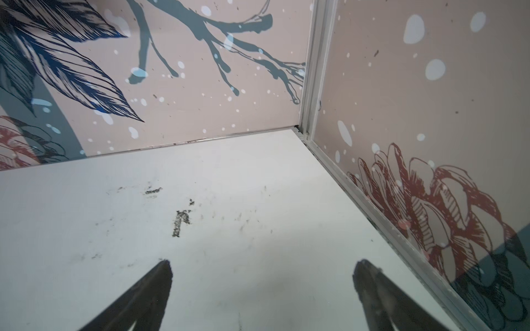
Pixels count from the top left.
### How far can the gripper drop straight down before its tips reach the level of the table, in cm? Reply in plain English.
The tips are 14.6 cm up.

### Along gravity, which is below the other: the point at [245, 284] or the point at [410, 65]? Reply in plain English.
The point at [245, 284] is lower.

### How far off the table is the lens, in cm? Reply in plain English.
It's 24.3 cm up.

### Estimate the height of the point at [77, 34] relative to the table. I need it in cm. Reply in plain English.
It's 20.9 cm up.

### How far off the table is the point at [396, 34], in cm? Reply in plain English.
Its height is 22.3 cm.

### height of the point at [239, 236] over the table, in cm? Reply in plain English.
Its height is 0.0 cm.

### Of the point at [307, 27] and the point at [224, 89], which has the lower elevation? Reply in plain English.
The point at [224, 89] is lower.

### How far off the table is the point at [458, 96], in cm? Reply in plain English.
It's 17.3 cm up.

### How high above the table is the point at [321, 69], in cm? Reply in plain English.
It's 14.1 cm up.

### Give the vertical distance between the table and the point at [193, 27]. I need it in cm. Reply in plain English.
It's 21.8 cm up.

